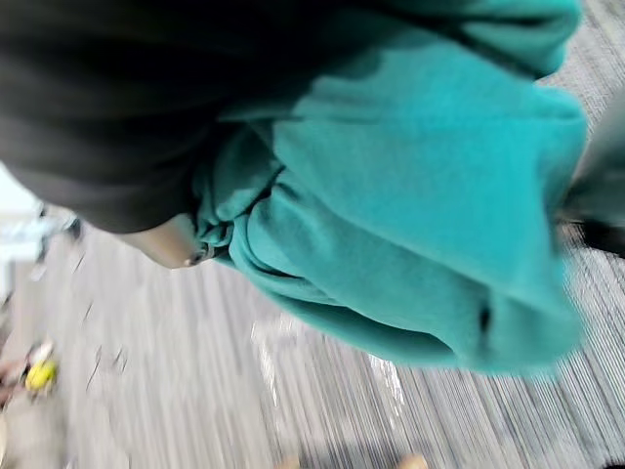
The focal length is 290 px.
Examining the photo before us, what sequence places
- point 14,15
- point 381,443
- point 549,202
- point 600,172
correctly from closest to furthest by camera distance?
point 14,15 → point 549,202 → point 600,172 → point 381,443

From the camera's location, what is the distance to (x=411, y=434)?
1.835ft

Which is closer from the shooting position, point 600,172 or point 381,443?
point 600,172

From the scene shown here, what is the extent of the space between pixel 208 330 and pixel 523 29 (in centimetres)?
101.9

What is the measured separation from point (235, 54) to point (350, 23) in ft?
0.103

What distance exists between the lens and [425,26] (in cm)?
7.7

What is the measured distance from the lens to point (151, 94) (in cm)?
7.2

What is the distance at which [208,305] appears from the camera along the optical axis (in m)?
0.986

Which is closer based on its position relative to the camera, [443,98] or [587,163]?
[443,98]

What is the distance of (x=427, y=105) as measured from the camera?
0.077 m

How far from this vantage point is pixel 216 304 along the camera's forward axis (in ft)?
3.169

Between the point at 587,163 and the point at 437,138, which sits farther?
the point at 587,163

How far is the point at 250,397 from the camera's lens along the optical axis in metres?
0.828

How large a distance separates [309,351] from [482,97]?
0.745 metres

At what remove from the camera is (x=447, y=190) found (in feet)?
0.264

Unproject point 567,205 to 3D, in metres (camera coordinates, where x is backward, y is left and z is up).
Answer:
(-0.145, -0.130, 0.020)

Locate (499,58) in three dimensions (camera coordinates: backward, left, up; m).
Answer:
(-0.078, -0.052, 0.050)

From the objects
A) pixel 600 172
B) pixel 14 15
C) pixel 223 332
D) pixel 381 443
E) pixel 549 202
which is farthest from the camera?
pixel 223 332

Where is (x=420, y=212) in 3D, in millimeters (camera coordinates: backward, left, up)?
(-82, -32, 9)

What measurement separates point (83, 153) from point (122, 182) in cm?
1.2

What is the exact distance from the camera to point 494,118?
76 millimetres

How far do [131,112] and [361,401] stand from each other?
69.5 cm

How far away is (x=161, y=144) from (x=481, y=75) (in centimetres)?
8.6
